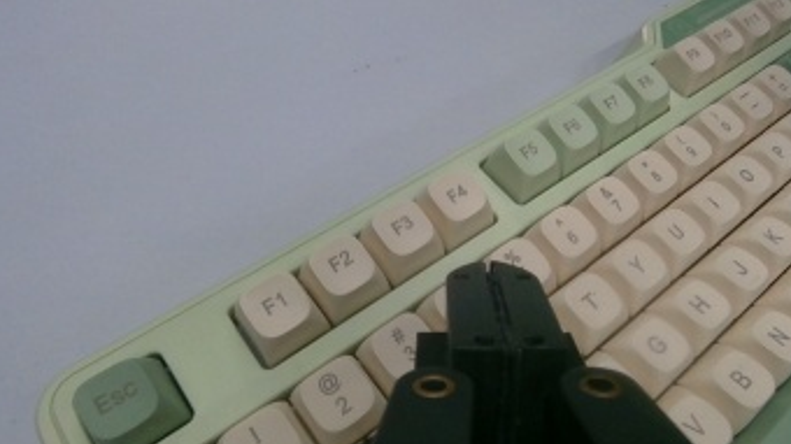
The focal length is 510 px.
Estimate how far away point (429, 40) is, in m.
0.244
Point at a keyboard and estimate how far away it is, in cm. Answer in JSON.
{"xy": [701, 194], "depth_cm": 15.6}
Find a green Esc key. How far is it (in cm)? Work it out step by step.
Location: (131, 407)
Endpoints: (107, 370), (153, 443)
Size in the image = √((153 − 107)² + (443 − 370)²) = 86 px
Actual size ≈ 1.9 cm
Depth = focal length × actual size ÷ size in the image = 510 × 1.9 ÷ 86 = 11.3 cm
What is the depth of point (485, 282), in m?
0.091
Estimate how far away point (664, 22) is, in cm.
20.7
